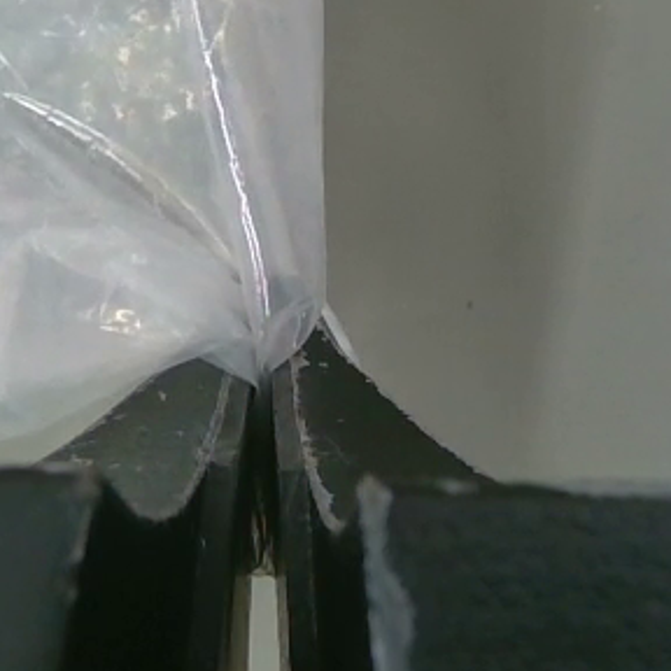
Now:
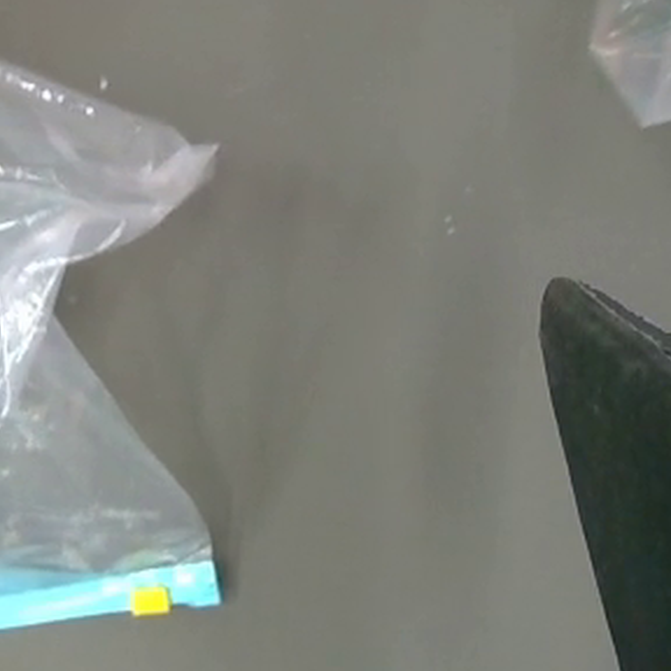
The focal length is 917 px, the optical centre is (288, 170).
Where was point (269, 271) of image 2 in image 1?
[390, 40]
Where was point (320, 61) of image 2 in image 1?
out of view
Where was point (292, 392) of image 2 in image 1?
[427, 292]
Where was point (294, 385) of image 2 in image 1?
[432, 279]
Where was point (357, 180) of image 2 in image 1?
out of view
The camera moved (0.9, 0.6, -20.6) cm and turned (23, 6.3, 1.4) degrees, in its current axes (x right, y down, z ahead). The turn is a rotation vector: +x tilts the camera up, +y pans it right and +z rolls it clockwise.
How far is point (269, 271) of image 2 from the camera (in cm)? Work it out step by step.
Match in image 1: (390, 40)
Lens distortion: small
Corrected for the turn = (390, 40) rotated by (-23, -6.3, -1.4) degrees = (290, 413)
Disparity in y = 413 - 271 = 142 px
Pixels from centre = 413 - 170 = 243 px
Depth = (focal length * move down - pixels from centre * move ahead) / disparity = (917 * 0.6 - 243 * (-20.6)) / 142 = (550.2 - (-5005.8)) / 142 = 5556 / 142 = 39.1 cm
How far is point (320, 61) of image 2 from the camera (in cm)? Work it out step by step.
Match in image 1: out of view, so can't triangulate
Depth by eye: about 42.2 cm
